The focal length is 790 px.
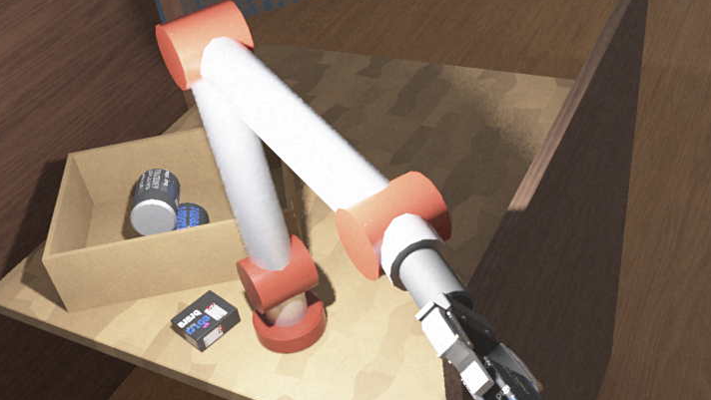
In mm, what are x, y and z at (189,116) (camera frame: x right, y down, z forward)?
(-367, -185, 1729)

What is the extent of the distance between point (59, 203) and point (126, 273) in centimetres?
19.0

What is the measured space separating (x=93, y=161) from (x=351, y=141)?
49.5cm

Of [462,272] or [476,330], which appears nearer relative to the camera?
[476,330]

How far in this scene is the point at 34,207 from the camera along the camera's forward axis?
1.83 meters

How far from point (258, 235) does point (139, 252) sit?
0.28m

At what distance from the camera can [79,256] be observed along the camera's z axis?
3.995 ft

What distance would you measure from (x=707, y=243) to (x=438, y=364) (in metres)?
1.57

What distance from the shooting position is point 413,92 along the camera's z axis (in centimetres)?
168.1

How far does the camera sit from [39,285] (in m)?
1.35

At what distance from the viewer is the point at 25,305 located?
131.3 cm

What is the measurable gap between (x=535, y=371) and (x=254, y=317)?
43.0 centimetres

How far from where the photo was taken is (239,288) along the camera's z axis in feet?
4.20

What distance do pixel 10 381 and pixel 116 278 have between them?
0.81m

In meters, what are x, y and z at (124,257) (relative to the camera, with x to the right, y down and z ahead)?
(-0.365, 0.091, 1.232)

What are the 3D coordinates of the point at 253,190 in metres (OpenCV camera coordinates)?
(-0.133, -0.013, 1.018)

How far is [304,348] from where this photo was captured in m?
1.16

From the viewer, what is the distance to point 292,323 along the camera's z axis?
1151mm

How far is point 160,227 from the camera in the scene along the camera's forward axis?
127.3 centimetres
